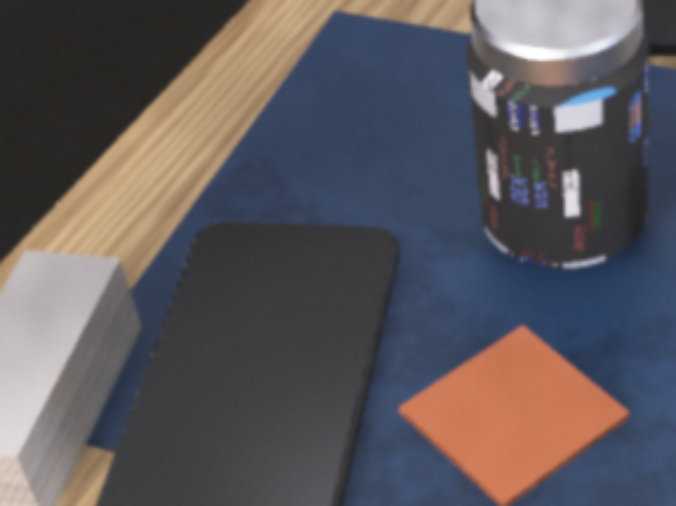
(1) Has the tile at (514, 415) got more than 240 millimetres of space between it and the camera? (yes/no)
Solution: yes
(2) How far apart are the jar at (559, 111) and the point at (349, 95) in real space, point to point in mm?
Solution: 165 millimetres
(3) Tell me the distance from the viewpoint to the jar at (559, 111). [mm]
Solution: 521 millimetres
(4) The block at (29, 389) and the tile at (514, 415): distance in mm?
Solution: 156 millimetres
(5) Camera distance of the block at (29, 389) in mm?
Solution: 524 millimetres
